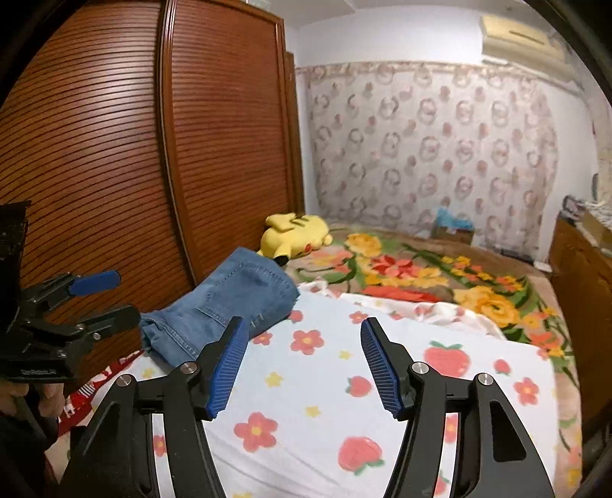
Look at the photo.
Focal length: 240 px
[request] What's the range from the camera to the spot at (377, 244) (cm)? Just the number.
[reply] 117.7
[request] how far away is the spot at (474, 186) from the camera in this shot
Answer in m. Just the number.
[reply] 1.396
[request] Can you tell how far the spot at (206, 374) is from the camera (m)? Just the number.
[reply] 0.074
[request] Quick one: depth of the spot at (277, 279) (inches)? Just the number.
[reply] 16.3
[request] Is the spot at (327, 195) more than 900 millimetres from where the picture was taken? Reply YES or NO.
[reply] YES
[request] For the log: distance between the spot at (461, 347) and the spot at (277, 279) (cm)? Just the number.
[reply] 32.3
